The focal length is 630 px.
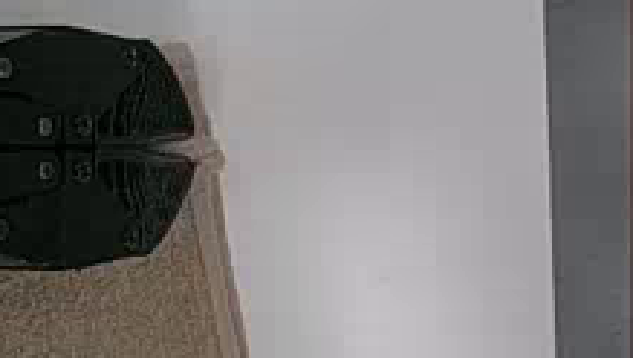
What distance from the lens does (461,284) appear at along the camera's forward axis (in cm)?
34.6

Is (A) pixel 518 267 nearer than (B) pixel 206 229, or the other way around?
(B) pixel 206 229

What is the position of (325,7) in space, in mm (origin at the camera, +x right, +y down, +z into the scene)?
(4, -72, 260)

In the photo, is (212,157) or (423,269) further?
(423,269)

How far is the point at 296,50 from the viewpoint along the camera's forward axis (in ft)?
0.84

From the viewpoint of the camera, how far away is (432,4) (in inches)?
11.46

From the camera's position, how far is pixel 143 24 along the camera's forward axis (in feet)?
0.73

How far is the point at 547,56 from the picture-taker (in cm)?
162.5

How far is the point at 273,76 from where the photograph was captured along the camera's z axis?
0.25m

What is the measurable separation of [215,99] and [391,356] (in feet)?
0.55

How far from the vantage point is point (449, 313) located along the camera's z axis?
0.35 meters

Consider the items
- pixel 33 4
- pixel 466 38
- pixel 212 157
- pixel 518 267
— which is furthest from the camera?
pixel 518 267

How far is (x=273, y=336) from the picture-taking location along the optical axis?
282 mm

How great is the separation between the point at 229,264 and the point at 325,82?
3.35 inches

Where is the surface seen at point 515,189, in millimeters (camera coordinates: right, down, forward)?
(117, 6, 356)

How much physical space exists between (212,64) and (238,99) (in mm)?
17

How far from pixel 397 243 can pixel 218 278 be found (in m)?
0.10

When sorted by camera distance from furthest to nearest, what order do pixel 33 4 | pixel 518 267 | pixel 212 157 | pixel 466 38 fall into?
pixel 518 267, pixel 466 38, pixel 212 157, pixel 33 4

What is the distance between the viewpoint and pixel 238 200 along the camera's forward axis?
0.26m

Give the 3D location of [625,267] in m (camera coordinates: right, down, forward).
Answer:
(1.092, 0.315, 2.098)

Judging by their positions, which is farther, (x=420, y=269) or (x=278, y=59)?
(x=420, y=269)

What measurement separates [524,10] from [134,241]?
9.25 inches

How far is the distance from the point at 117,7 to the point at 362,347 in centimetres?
19.4
